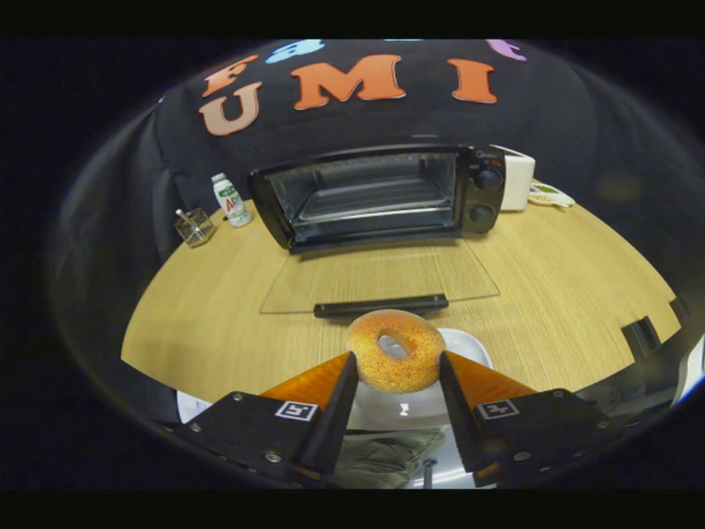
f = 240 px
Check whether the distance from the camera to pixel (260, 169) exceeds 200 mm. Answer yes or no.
yes

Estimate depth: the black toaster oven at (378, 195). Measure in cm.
40.2 cm

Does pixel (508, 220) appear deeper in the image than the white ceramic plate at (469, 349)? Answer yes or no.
yes

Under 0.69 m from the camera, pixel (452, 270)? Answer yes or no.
yes

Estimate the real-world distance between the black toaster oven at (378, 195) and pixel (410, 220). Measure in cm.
9.1 cm

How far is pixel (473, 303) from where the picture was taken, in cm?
25.5 cm

